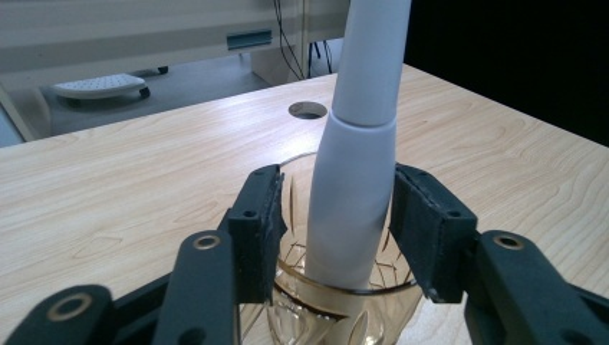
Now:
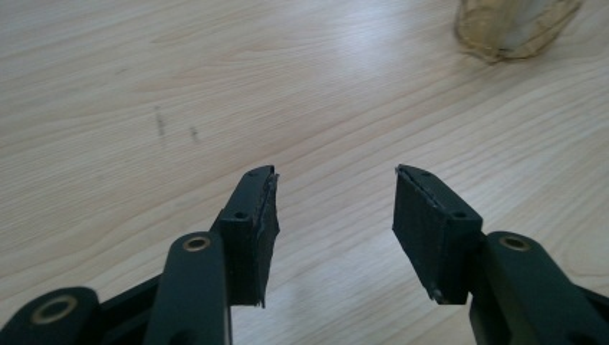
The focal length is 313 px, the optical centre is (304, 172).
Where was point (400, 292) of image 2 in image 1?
out of view
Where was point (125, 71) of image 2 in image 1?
out of view
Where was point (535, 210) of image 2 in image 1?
out of view
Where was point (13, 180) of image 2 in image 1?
out of view
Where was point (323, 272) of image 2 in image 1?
out of view
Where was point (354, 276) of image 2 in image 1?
out of view
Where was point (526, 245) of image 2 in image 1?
on the gripper
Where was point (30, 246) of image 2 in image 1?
out of view
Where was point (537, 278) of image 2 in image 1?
on the gripper
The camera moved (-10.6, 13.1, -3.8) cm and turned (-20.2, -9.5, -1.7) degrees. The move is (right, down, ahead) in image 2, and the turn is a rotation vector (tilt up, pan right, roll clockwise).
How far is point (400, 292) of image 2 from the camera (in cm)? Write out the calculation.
In image 1: out of view, so can't triangulate
Estimated depth ~ 14.9 cm
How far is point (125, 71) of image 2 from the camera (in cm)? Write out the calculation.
In image 1: out of view, so can't triangulate
Estimated depth ~ 25.0 cm
